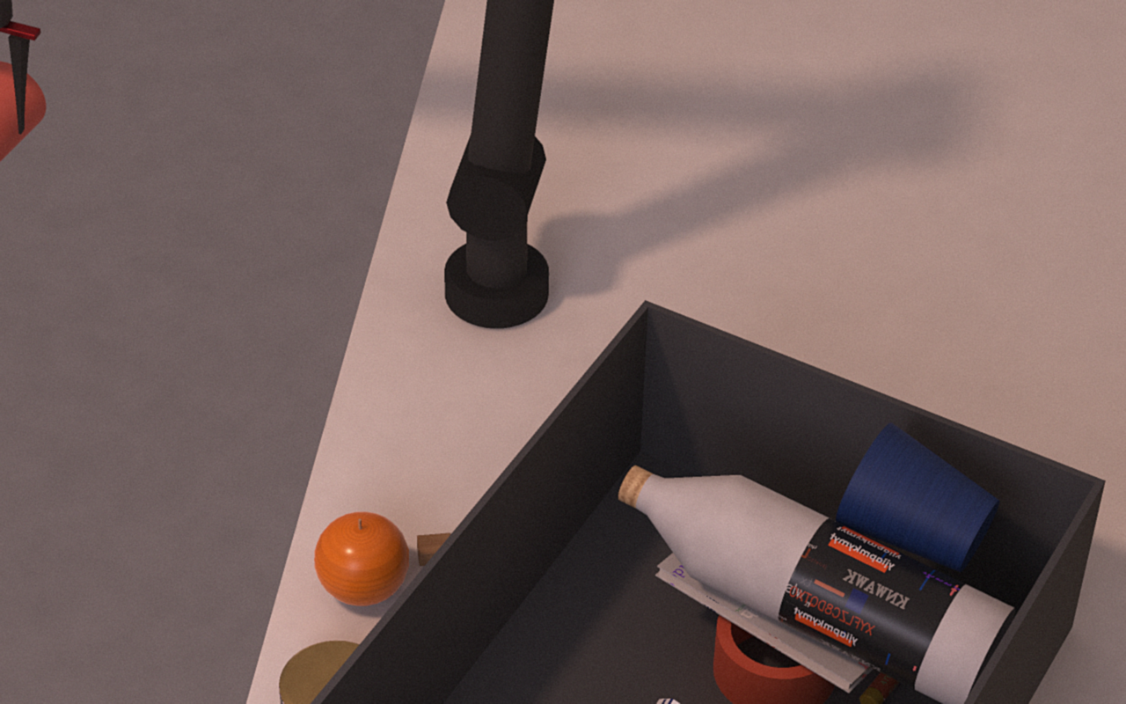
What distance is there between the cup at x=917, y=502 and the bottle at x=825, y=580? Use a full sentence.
Going straight from the cup at x=917, y=502 to the bottle at x=825, y=580 covers 0.09 m.
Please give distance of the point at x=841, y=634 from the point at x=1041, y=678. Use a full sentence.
As the crow flies, the point at x=841, y=634 to the point at x=1041, y=678 is 0.21 m.
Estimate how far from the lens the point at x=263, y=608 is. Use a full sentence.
The point at x=263, y=608 lies at roughly 3.32 m from the camera.
